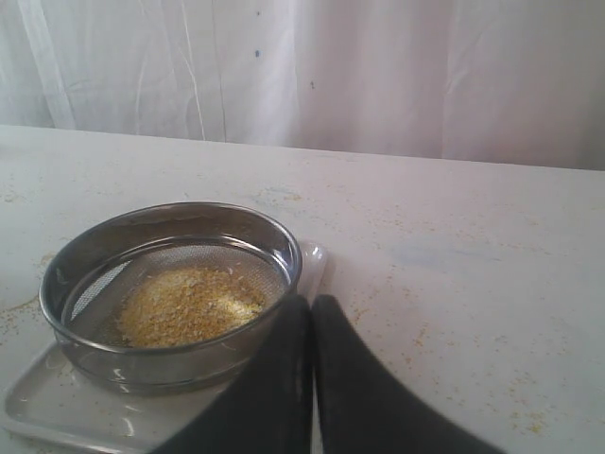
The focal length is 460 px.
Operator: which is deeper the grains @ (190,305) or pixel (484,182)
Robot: Pixel (484,182) is the farther one.
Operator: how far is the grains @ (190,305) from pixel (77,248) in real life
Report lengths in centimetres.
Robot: That's roughly 11.9cm.
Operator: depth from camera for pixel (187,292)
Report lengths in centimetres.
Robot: Roughly 39.9cm.
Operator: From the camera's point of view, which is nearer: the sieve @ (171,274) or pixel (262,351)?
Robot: Pixel (262,351).
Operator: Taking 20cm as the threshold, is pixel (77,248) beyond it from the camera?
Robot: yes
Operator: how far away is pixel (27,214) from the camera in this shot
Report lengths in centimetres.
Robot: Pixel (27,214) sits about 59.6cm away.
